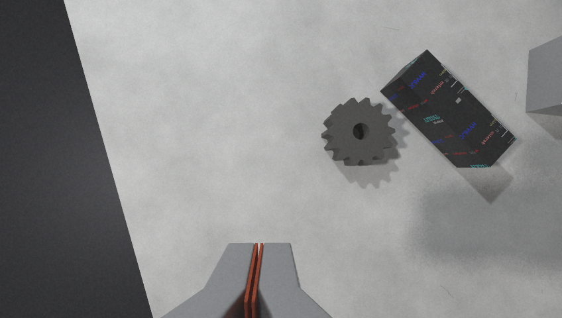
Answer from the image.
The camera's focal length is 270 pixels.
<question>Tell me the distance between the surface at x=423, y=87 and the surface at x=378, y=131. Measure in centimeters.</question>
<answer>4.6</answer>
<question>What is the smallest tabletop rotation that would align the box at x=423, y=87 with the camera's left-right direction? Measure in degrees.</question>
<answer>45</answer>
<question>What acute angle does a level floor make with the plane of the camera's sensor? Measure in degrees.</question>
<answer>3</answer>
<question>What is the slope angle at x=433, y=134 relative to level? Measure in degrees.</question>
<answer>90</answer>
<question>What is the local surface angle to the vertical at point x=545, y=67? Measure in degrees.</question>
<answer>0</answer>
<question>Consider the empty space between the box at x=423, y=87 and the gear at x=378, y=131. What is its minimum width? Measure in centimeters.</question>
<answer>1.8</answer>
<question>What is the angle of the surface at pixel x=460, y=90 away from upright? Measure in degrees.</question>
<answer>90</answer>
